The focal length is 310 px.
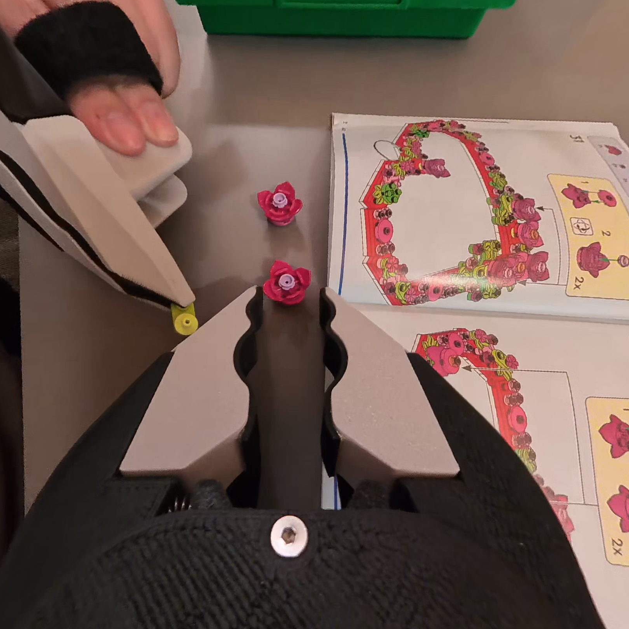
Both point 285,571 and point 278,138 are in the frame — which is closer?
point 285,571

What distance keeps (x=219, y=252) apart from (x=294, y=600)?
0.15m

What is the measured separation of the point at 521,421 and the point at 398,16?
0.814 ft

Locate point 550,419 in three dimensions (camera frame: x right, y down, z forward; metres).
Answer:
(0.099, 0.044, 0.140)

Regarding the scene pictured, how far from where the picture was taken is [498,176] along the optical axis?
6.69 inches

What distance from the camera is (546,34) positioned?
23.3 cm

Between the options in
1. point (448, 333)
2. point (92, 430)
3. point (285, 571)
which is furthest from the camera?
point (448, 333)

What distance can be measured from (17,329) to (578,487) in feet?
1.42

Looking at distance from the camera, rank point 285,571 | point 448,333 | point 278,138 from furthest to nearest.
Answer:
point 278,138 → point 448,333 → point 285,571

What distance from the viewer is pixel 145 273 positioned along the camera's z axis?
0.325ft

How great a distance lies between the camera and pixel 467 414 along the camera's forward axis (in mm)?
78

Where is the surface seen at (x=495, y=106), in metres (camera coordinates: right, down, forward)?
(0.112, -0.131, 0.209)

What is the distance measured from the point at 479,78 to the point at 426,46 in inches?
1.73

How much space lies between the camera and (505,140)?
18.9 centimetres

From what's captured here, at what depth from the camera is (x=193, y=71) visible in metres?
0.21

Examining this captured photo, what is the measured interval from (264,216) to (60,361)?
12.6cm

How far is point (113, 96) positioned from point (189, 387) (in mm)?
102

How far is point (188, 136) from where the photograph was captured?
0.19 metres

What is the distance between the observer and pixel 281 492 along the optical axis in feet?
0.43

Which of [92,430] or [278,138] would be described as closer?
[92,430]

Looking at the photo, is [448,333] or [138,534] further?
[448,333]

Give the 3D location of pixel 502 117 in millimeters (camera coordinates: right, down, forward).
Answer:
(115, -122, 206)

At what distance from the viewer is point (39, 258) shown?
159 mm
